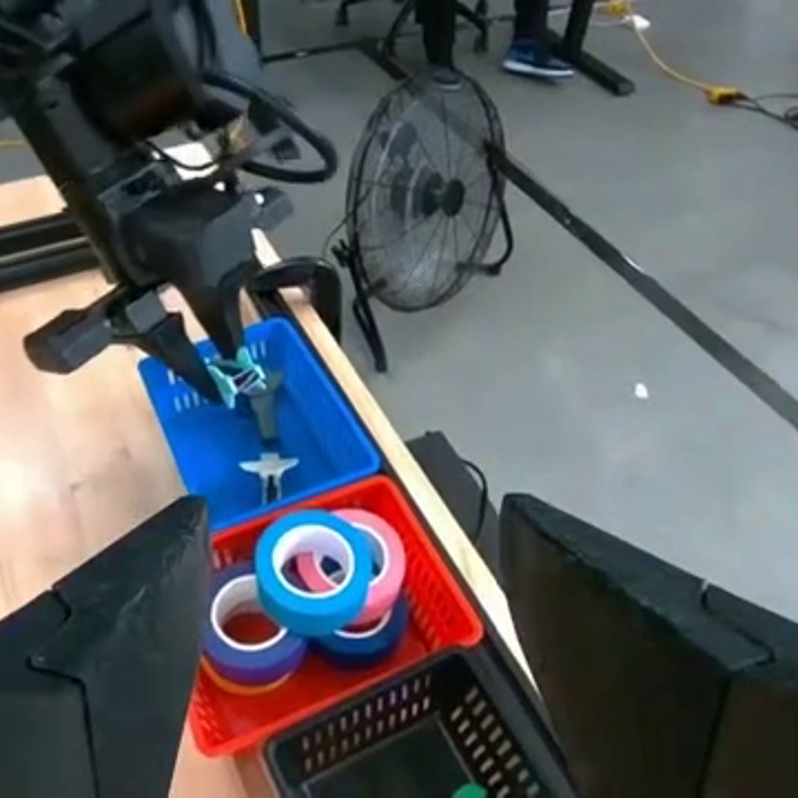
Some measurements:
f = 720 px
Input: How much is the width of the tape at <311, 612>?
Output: From the image, the width of the tape at <311, 612> is estimated at 5.9 centimetres.
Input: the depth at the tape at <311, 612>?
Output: The tape at <311, 612> lies at roughly 35.2 centimetres from the camera.
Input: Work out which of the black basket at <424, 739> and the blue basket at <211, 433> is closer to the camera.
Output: Comparing the black basket at <424, 739> with the blue basket at <211, 433>, the nearer to the camera is the black basket.
